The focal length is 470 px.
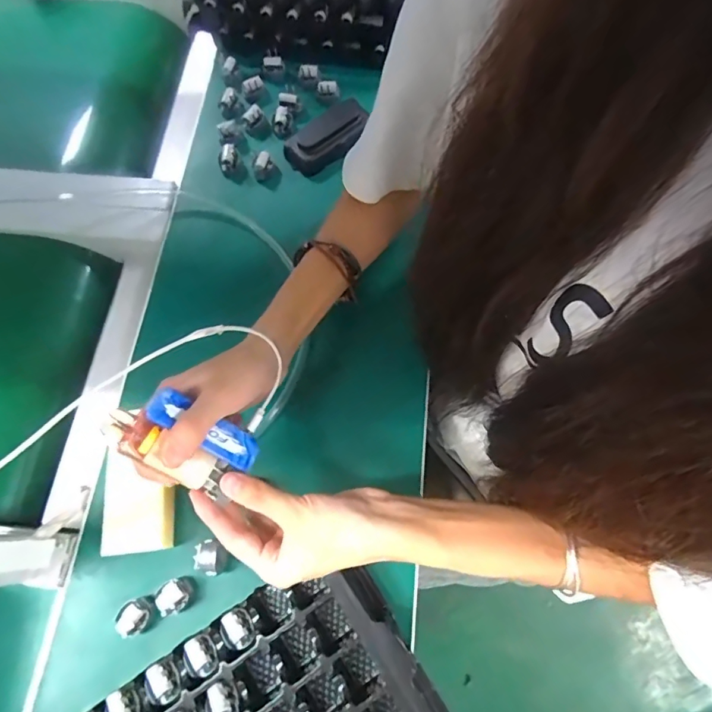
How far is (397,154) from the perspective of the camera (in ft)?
1.245

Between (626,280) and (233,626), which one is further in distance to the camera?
(233,626)

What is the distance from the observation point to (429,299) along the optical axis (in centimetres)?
44.7

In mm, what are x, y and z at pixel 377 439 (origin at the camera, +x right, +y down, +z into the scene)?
(21, 80, 452)

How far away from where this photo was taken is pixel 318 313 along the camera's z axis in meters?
0.396

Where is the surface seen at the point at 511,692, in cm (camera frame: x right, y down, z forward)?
(32.7, 70.7, 99.2)

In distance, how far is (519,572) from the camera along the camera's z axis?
31.0cm

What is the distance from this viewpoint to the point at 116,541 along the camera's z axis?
39.5 cm

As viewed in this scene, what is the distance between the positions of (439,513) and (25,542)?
1.088 ft

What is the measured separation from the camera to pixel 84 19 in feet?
2.266

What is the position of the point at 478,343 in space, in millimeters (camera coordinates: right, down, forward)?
(108, -11, 416)

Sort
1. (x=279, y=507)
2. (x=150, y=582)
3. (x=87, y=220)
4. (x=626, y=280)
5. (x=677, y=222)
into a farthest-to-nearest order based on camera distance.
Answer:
(x=87, y=220) > (x=150, y=582) > (x=279, y=507) > (x=626, y=280) > (x=677, y=222)

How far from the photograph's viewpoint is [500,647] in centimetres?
103.1

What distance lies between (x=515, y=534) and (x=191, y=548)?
273 millimetres

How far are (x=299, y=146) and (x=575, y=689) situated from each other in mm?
1168

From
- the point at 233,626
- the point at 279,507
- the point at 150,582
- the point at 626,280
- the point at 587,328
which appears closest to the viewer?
the point at 626,280

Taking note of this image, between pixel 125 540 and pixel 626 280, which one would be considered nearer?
pixel 626 280

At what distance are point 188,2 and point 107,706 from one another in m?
0.727

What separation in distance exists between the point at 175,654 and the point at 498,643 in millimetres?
897

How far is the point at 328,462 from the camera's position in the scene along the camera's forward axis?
441 mm

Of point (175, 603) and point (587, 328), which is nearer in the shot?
point (587, 328)

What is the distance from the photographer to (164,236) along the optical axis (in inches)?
20.45

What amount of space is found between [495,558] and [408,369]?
0.203 meters
